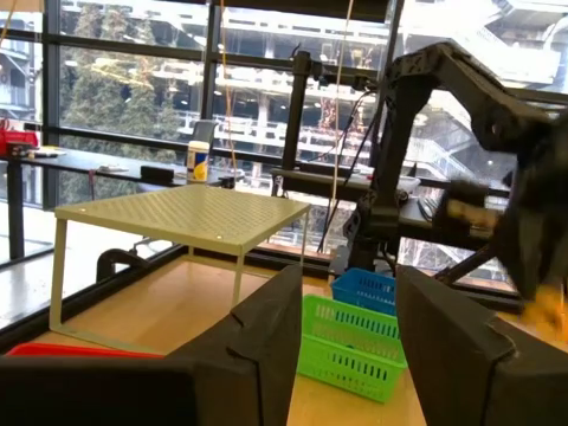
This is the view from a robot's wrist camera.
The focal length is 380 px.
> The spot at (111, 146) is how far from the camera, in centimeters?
332.1 centimeters
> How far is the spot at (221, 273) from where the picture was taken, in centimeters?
72.4 centimeters
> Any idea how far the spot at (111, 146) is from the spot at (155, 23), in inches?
41.7 inches
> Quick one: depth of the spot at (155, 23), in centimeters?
313.5 centimeters
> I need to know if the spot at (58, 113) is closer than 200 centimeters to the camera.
No
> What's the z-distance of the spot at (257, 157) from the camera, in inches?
121.6 inches
